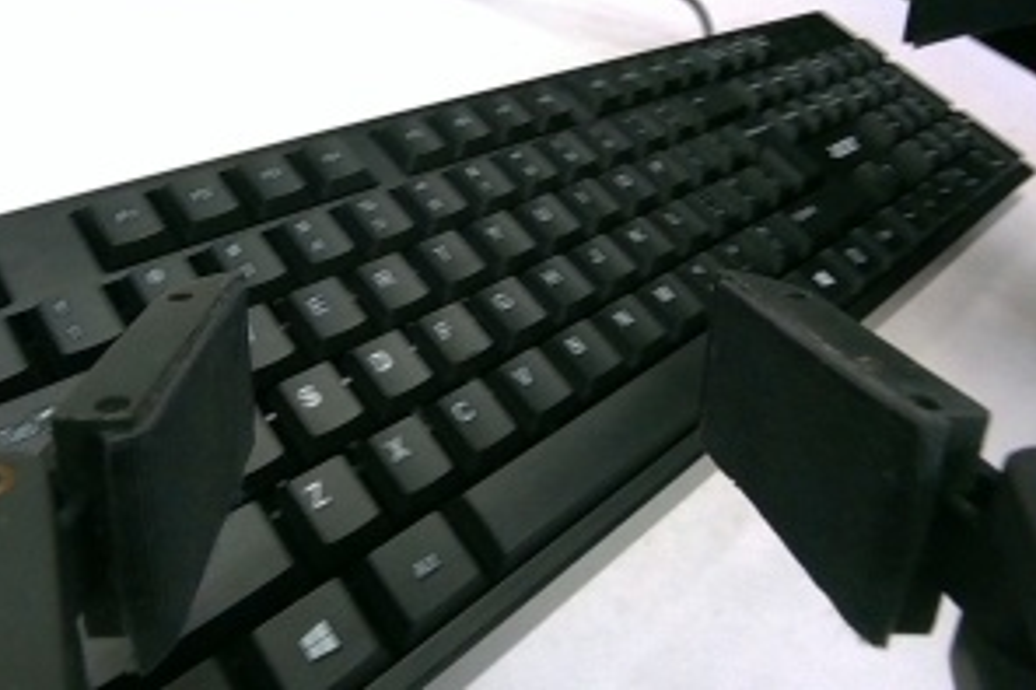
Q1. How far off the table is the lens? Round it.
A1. The camera is at 6 inches.

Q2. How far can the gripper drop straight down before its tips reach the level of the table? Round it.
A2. I'd estimate 3 inches.

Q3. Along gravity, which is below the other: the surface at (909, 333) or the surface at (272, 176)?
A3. It's the surface at (909, 333).

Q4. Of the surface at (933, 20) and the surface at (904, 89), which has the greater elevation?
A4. The surface at (933, 20) is higher.

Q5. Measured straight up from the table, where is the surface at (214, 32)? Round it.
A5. It's 0 inches up.

